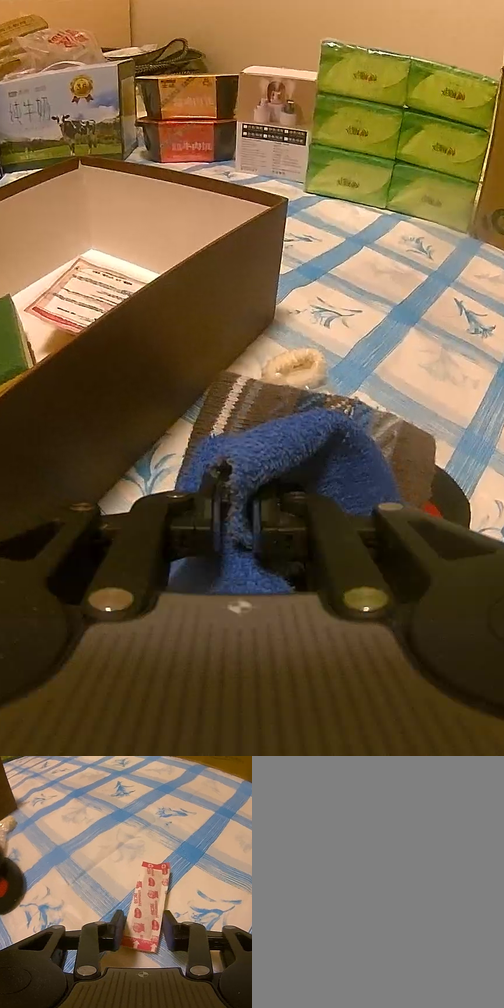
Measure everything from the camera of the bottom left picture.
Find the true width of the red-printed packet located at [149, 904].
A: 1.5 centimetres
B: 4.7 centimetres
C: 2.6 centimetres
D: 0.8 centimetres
C: 2.6 centimetres
